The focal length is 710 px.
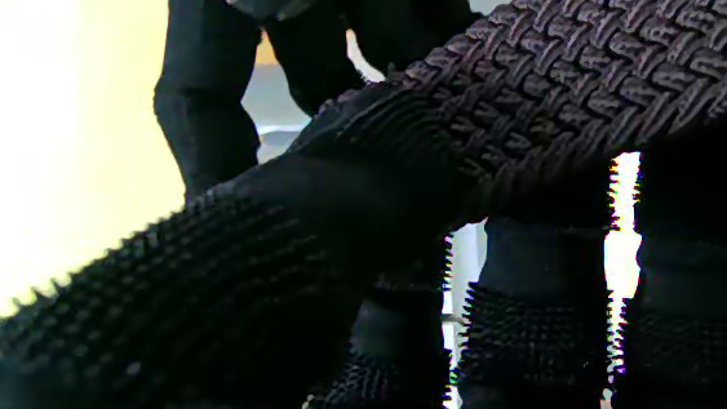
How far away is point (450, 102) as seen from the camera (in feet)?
0.313

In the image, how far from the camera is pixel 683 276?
10.0cm

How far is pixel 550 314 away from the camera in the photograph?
109 mm

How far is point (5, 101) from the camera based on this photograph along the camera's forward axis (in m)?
0.607

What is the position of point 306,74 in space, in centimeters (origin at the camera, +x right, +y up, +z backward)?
(-1.6, 4.0, -22.3)

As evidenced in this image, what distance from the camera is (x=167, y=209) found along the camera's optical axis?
0.541 meters

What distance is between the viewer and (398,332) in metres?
0.121

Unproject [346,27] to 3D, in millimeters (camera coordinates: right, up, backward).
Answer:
(-4, 55, -225)

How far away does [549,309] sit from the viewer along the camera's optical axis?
0.358 ft

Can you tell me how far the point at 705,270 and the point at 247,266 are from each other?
2.66 inches

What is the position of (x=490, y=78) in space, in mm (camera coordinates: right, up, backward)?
(17, 17, -93)

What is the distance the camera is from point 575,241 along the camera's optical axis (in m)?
0.108

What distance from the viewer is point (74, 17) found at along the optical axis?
2.062ft
